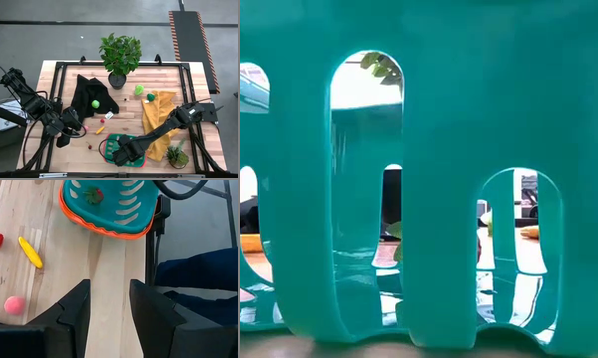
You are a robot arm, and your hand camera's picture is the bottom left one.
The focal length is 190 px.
How far ahead, along the approach direction, is the pink ball at (15,305) from the gripper fingers? A rough figure will do. Tell me briefly.
Answer:
Close to 15 centimetres.
How far is the pink ball at (15,305) laterally from where the fingertips are? A rough figure will do. Tell me briefly.
Answer:
About 14 centimetres left, I think.
Along the gripper frame's vertical axis, how far is the pink ball at (15,305) from where the gripper points? A rough figure will do. Tell me briefly.
Answer:
12 centimetres down in the tool frame.
